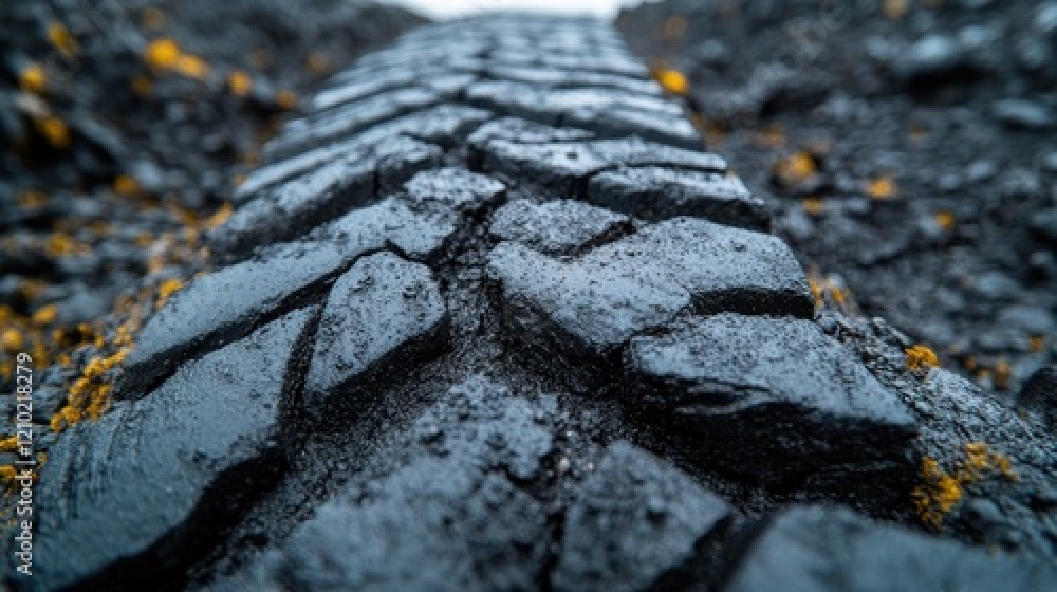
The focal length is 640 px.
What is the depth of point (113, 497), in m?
0.220
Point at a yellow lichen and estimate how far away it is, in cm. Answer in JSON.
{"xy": [935, 493], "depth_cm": 22.0}
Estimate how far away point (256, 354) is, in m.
0.261
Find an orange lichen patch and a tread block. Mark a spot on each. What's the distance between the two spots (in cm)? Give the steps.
Orange lichen patch: pixel (89, 392), depth ≈ 28.5 cm
Tread block: pixel (645, 282), depth ≈ 27.0 cm
Offset in the image plane ≈ 24.8 cm
Depth offset = 28.5 - 27.0 = 1.5 cm
Distance = √(offset in the image plane² + depth offset²) = √(24.8² + 1.5²) = 24.8 cm
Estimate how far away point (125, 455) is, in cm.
23.4
